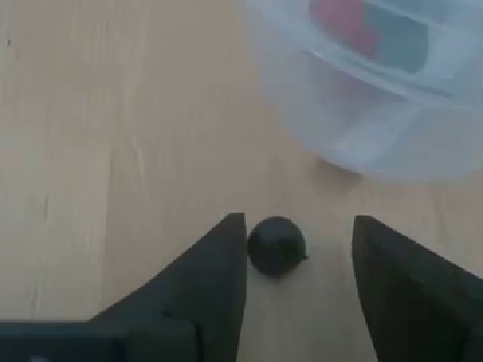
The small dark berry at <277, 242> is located 1 cm from the end effector's fingertips.
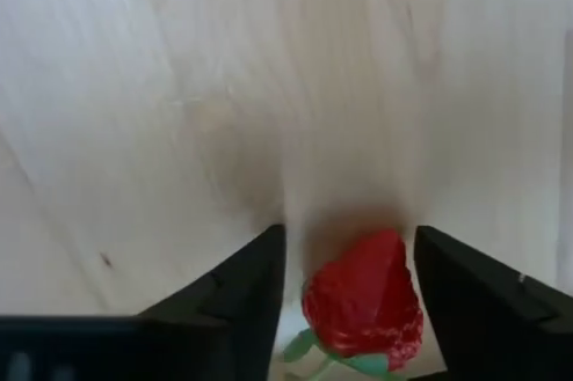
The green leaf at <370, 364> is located 3 cm from the end effector's fingertips.
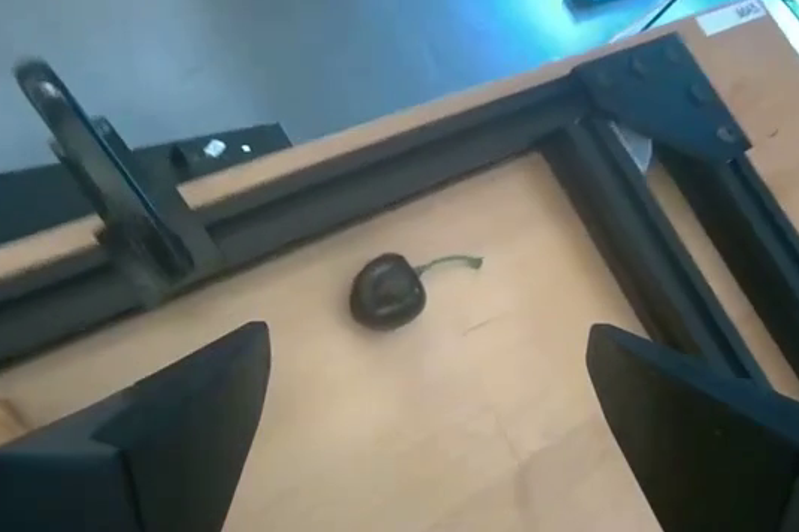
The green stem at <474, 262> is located 8 cm from the end effector's fingertips.
